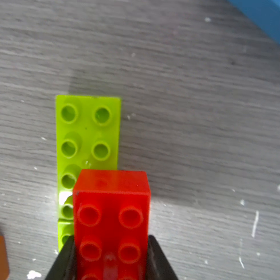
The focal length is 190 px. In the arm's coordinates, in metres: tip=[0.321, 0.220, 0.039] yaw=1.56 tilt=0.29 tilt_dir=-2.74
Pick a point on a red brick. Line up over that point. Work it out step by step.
Red brick: pixel (111, 217)
Going straight down, the gripper lands at: (114, 244)
Gap right in the image ≈ 0.001 m
Gap up in the image ≈ 0.023 m
Image right, in the arm's axes = (cos(yaw), sin(yaw)) = (cos(1.56), sin(1.56)) = (0.011, 1.000)
Image up, in the arm's axes = (-sin(yaw), cos(yaw)) = (-1.000, 0.011)
Move = gap right × image right + gap up × image up = 0.001 × (0.011, 1.000) + 0.023 × (-1.000, 0.011) = (-0.023, 0.001) m
Goal = tip + move = (0.321, 0.220) + (-0.023, 0.001) = (0.298, 0.221) m
Distance to move = √((-0.023)² + 0.001²) = 0.023 m
Lined up to begin with (within 0.02 m)? 0.023 ≥ 0.02, so no
